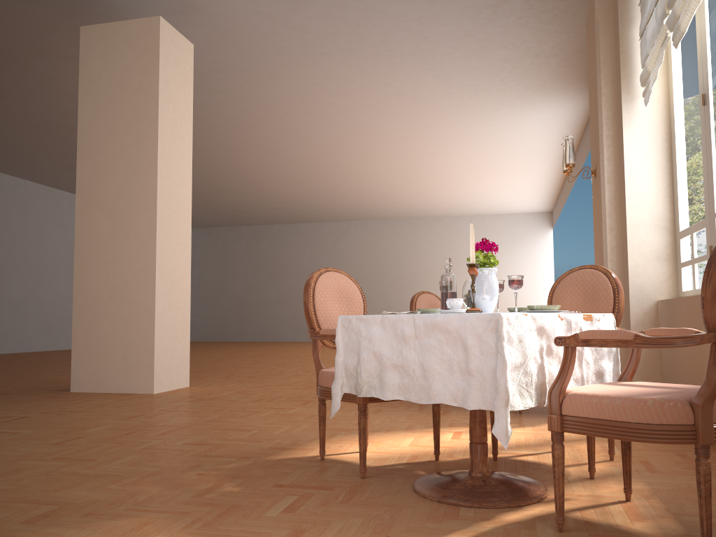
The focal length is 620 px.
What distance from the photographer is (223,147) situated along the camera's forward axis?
1191 cm

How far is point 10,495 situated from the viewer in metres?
2.37

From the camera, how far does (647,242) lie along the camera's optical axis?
16.0ft

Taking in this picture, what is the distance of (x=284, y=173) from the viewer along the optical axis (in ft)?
45.8

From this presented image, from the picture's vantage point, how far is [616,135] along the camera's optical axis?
16.9ft

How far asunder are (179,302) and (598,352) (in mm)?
4725

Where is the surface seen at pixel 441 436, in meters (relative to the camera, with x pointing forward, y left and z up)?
(3.51, -0.47, -0.91)

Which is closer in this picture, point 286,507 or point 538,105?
point 286,507

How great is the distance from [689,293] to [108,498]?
4024 millimetres

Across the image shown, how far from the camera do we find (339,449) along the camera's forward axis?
3.19 metres

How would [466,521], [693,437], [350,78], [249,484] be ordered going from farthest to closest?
[350,78], [249,484], [466,521], [693,437]

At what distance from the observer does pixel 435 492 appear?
2.30 metres

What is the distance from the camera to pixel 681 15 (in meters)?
3.77

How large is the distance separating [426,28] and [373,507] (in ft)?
20.2

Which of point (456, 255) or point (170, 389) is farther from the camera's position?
point (456, 255)

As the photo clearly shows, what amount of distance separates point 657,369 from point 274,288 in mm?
17136

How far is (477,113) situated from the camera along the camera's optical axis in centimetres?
1004

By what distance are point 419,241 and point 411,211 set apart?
1.43 metres

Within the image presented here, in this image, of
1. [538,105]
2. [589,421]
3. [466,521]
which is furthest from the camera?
[538,105]

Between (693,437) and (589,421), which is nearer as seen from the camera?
(693,437)

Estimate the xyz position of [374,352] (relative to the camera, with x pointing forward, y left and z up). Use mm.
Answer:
(2306, -61, -285)

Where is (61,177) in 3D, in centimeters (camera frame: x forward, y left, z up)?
(1420, 678, 226)

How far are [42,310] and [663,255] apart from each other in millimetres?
14152
